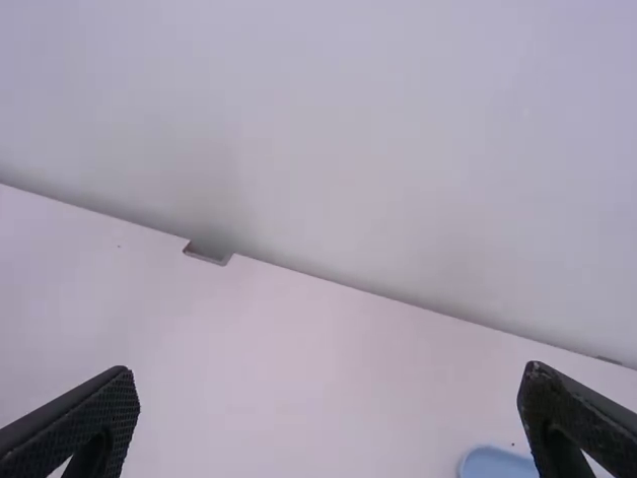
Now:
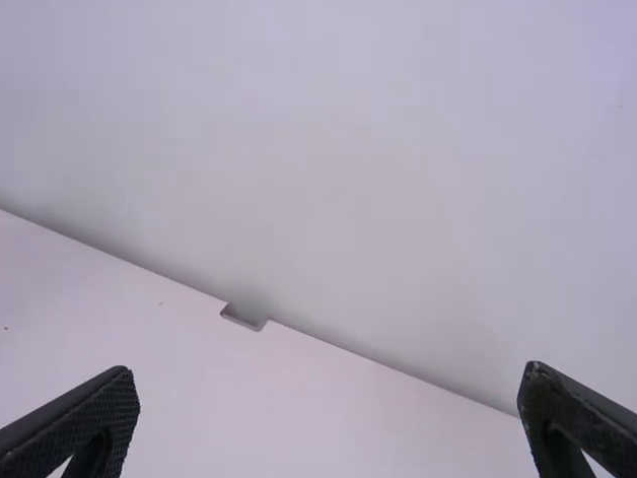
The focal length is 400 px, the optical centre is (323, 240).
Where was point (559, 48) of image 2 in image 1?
out of view
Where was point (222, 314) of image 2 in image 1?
[185, 251]
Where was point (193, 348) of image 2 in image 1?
[156, 288]
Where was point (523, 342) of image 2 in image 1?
[491, 249]
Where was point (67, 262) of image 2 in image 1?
[10, 213]
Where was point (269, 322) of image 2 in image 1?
[235, 255]
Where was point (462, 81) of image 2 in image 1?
out of view
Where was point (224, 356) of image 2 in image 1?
[190, 292]
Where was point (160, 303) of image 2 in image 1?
[118, 247]
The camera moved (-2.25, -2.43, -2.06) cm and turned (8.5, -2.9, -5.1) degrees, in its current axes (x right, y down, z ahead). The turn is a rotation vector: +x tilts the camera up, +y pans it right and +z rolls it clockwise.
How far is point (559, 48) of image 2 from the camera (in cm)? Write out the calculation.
In image 1: out of view, so can't triangulate
Depth: about 37.0 cm
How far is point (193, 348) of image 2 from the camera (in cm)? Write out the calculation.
In image 1: (156, 288)
Lens distortion: small
Without the rotation = (156, 288) rotated by (-8.5, 2.9, 5.1) degrees = (169, 334)
Shift in x = 169 - 193 = -24 px
Pixels from centre = 169 - 323 = -154 px
Depth = (focal length * move right - pixels from centre * move ahead) / shift = (400 * (-2.25) - (-154) * (-2.06)) / (-24) = (-900 - 317.24) / (-24) = -1217.24 / (-24) = 50.7 cm
